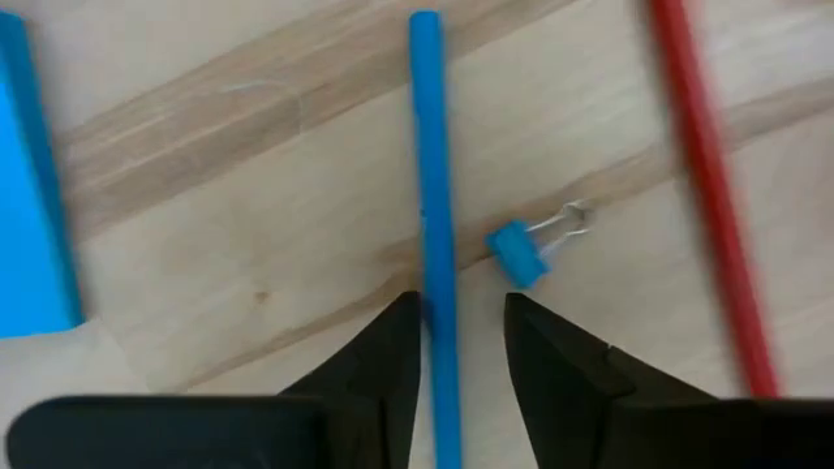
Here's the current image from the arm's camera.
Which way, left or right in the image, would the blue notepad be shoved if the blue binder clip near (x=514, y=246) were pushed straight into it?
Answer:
Left.
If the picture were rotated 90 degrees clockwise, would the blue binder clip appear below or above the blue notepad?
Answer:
Below.
